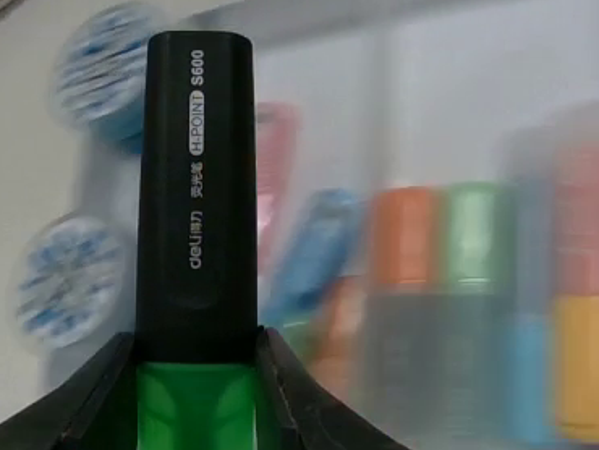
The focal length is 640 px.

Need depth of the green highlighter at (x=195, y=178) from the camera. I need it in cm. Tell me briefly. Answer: Roughly 14.6 cm from the viewpoint.
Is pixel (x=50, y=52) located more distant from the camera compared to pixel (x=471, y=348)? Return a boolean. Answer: true
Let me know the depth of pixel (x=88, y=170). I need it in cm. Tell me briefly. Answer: Looks like 38.2 cm.
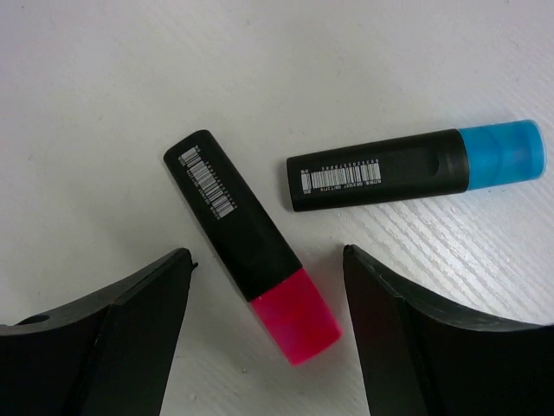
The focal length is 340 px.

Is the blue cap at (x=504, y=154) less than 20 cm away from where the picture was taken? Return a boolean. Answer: true
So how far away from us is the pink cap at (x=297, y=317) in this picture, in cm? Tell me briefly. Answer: Looks like 13.5 cm.
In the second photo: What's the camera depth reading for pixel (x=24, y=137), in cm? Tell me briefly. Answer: Roughly 15.4 cm.
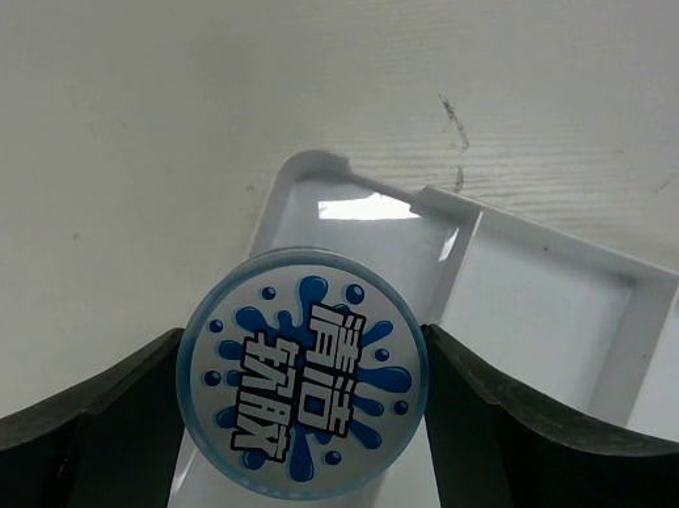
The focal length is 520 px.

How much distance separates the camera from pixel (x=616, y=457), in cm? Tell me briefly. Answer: Maybe 4.8 cm.
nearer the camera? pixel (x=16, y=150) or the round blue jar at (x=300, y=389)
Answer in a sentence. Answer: The round blue jar at (x=300, y=389) is in front.
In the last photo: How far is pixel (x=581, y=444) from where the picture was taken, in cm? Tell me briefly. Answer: Estimated at 6.5 cm.
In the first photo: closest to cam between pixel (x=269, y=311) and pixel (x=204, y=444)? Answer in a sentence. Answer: Pretty sure it's pixel (x=204, y=444).
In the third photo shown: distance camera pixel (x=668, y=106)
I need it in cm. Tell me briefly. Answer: Maybe 23.9 cm.
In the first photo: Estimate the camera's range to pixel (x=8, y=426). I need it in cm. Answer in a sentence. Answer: It's 8.5 cm away.
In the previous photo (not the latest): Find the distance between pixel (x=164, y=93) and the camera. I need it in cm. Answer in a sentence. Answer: It's 15.3 cm away.
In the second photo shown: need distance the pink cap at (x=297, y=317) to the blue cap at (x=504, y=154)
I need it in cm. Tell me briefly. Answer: ~10.1 cm
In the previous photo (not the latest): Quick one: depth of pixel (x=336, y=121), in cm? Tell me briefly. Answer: Close to 14.9 cm.
